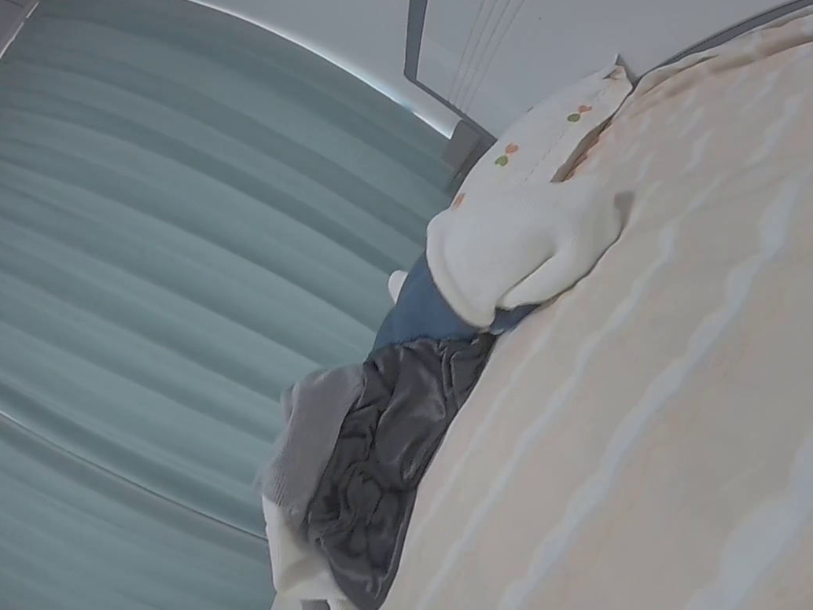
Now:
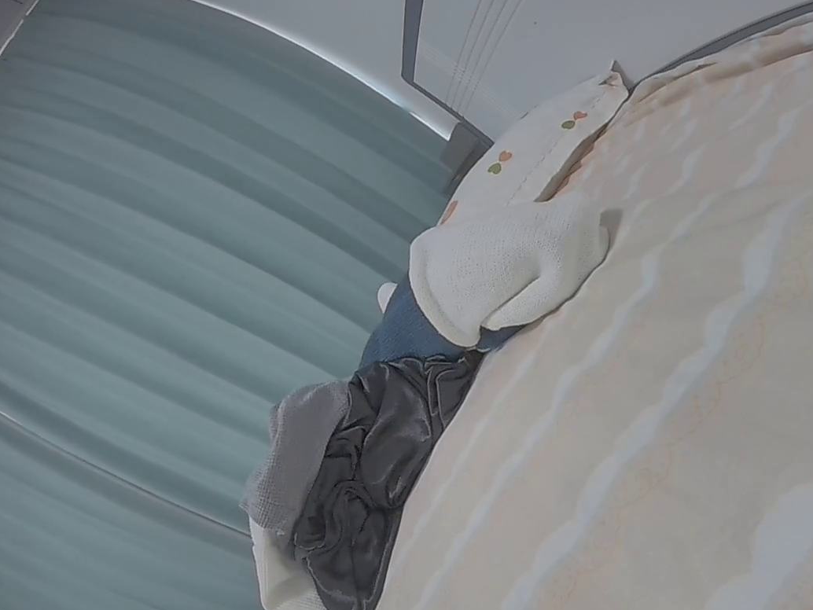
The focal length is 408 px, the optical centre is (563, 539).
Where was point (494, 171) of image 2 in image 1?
[501, 163]
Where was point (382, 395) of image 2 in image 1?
[397, 375]
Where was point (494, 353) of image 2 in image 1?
[508, 333]
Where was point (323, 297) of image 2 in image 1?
[328, 295]
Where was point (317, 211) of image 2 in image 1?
[321, 210]
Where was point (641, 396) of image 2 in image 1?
[666, 351]
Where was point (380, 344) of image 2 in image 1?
[394, 327]
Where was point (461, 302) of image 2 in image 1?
[478, 280]
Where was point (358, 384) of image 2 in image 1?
[372, 364]
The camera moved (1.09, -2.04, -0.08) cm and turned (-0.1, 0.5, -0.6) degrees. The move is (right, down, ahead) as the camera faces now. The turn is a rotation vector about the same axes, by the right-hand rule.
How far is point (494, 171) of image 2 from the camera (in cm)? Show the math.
Same point in image 1: (501, 163)
Lens distortion: too large to triangulate
Depth by eye ≈ 46.2 cm
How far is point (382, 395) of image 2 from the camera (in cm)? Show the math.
Same point in image 1: (397, 375)
Lens distortion: too large to triangulate
Depth by eye ≈ 33.5 cm
